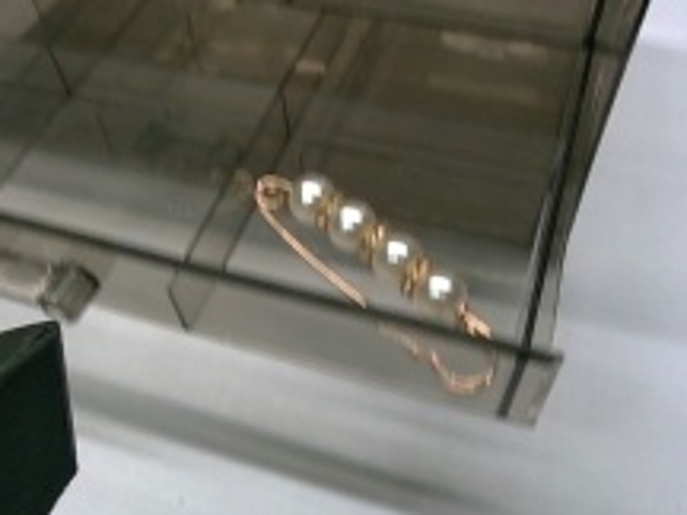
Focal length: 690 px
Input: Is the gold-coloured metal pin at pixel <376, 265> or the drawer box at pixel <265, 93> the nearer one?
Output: the gold-coloured metal pin
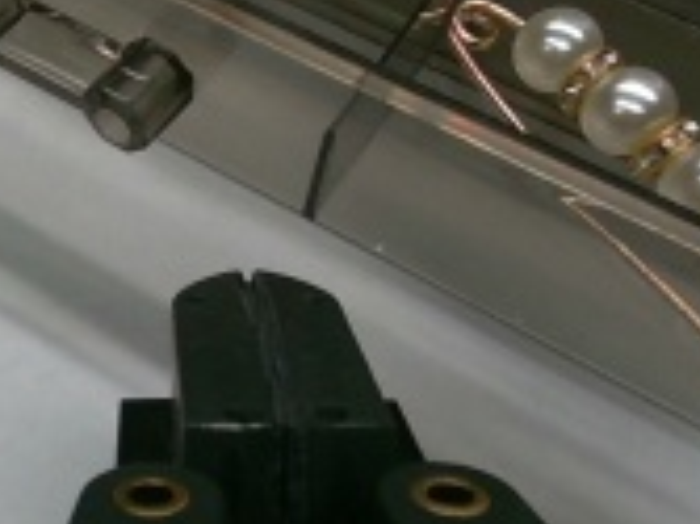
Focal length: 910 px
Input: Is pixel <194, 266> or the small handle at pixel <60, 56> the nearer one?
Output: the small handle at pixel <60, 56>
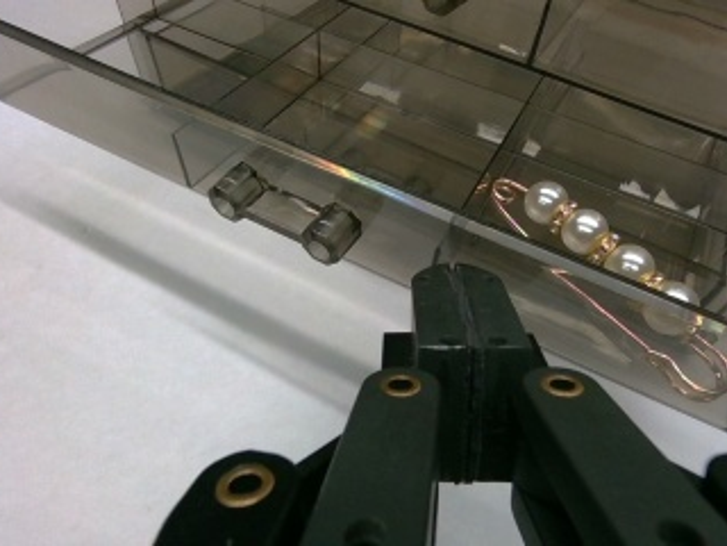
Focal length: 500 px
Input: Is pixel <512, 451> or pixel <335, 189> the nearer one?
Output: pixel <512, 451>
